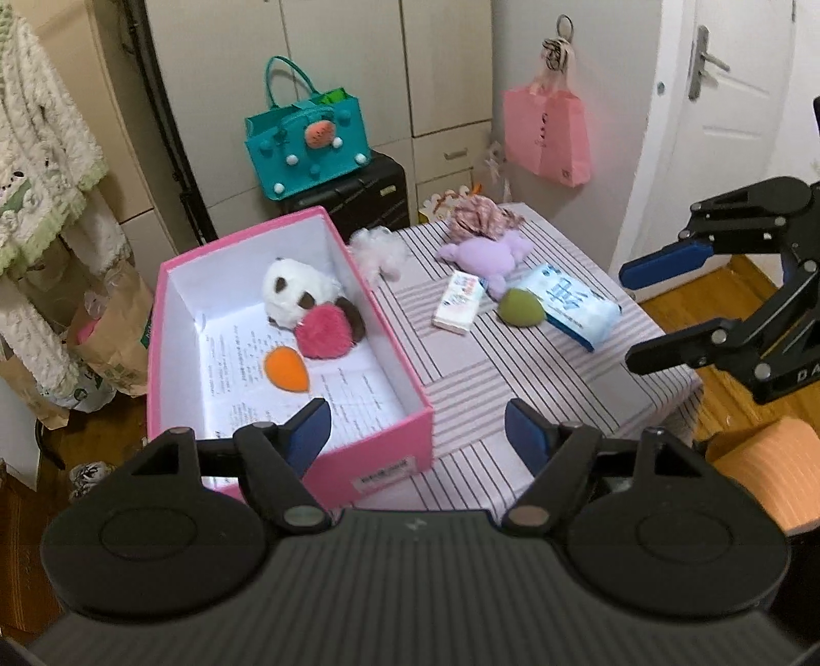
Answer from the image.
<question>the pink fuzzy strawberry plush @ 323,334 how wide
Use a full sentence.</question>
<answer>The span of the pink fuzzy strawberry plush @ 323,334 from edge to edge is 2.3 inches.</answer>
<question>How far does the camera sit from the green sponge @ 519,308? Use a full sentence.</question>
<answer>Measured from the camera, the green sponge @ 519,308 is 15.6 inches away.</answer>
<question>Okay, the purple plush @ 491,259 versus the orange egg-shaped sponge @ 286,371: which one's closer to the camera? Use a full sentence.</question>
<answer>Of the purple plush @ 491,259 and the orange egg-shaped sponge @ 286,371, the shallower in depth is the orange egg-shaped sponge.</answer>
